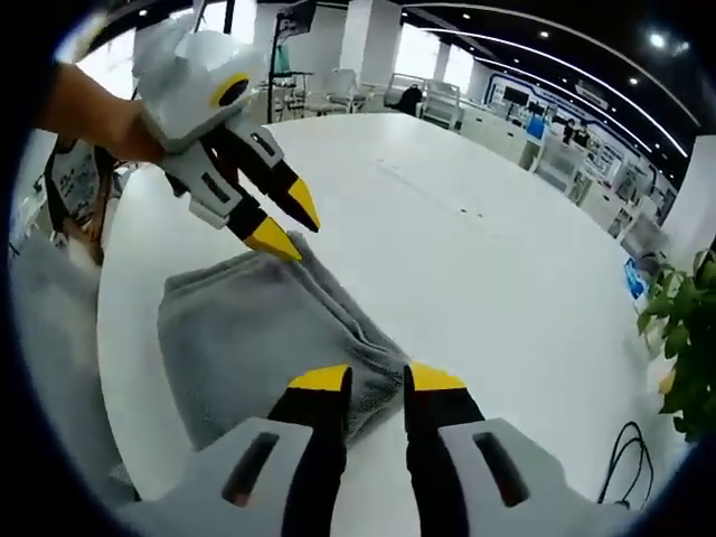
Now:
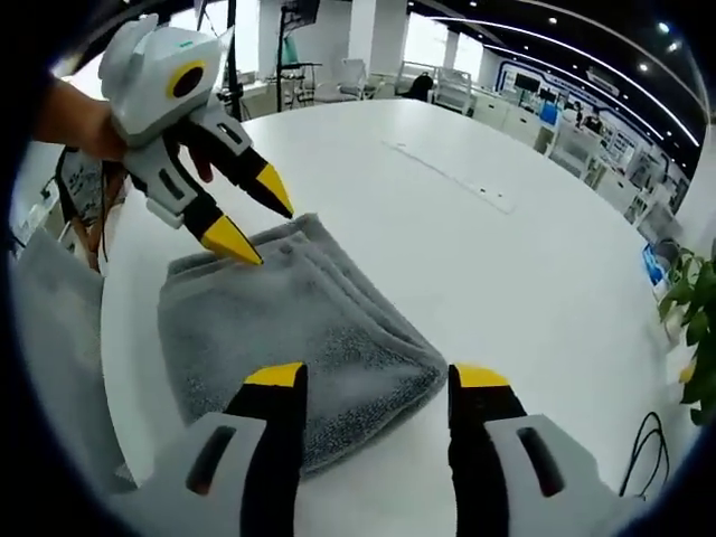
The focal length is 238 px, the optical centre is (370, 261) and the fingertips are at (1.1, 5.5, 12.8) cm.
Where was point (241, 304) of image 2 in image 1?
[238, 316]
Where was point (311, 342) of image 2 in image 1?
[301, 354]
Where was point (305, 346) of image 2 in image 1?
[296, 357]
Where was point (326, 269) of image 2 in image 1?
[308, 286]
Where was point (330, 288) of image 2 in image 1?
[312, 303]
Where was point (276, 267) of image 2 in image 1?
[271, 284]
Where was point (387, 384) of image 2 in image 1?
[360, 390]
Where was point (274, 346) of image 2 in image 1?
[267, 355]
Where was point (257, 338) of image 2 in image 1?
[255, 350]
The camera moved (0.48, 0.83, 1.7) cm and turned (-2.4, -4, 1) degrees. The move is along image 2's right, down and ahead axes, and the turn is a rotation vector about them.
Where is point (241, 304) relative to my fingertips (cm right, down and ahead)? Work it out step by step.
Match in image 1: (238, 316)
Lens distortion: too large to triangulate
Estimated depth ~ 15.6 cm
Right of the camera ~ -9.6 cm
Down from the camera ~ 3.2 cm
From the fingertips = (right, down, depth) - fingertips = (-9.6, 3.2, 15.6) - (1.1, 5.5, 12.8) = (-10.7, -2.3, 2.8) cm
Would the fingertips close on that exact spot? no
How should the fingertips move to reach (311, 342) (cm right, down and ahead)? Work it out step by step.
Match in image 1: (301, 354)
Lens distortion: too large to triangulate
Estimated depth ~ 14.3 cm
Right of the camera ~ -3.8 cm
Down from the camera ~ 5.2 cm
From the fingertips = (right, down, depth) - fingertips = (-3.8, 5.2, 14.3) - (1.1, 5.5, 12.8) = (-4.9, -0.3, 1.5) cm
Would the fingertips close on that exact spot? no
